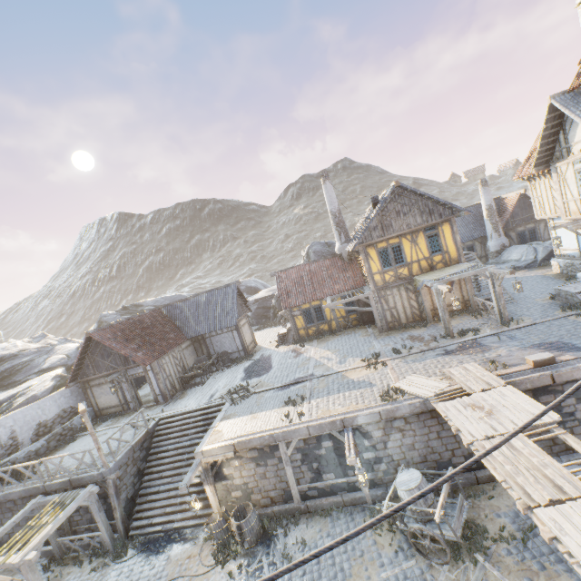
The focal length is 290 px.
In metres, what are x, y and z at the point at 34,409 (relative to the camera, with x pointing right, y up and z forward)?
(-15.28, -7.14, 17.38)

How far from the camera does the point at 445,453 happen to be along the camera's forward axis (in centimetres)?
1084

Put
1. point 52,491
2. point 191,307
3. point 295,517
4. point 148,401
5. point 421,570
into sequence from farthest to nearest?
point 191,307, point 148,401, point 52,491, point 295,517, point 421,570

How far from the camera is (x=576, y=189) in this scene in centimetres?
1448

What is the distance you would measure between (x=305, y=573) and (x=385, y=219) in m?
16.9

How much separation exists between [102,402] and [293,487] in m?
15.3

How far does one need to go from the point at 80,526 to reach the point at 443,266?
23.4 metres

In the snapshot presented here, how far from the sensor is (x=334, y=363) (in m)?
16.8

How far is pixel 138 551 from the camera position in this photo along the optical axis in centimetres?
1232

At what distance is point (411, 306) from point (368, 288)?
3.07 metres

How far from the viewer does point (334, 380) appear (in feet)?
48.2

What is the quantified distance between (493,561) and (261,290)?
40.2m

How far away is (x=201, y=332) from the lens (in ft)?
75.5

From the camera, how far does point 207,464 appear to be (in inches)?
483

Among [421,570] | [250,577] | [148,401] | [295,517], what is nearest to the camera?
[421,570]

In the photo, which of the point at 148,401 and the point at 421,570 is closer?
the point at 421,570

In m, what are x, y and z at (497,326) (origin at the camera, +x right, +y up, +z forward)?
(10.61, -1.84, 14.93)

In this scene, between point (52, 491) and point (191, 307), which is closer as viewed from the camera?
point (52, 491)

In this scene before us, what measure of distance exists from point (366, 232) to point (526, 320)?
9.49m

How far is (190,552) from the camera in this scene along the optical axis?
11500 millimetres

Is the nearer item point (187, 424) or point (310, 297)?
point (187, 424)

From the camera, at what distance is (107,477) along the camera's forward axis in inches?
519

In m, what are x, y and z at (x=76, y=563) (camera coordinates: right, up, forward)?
(-9.31, -11.89, 12.66)
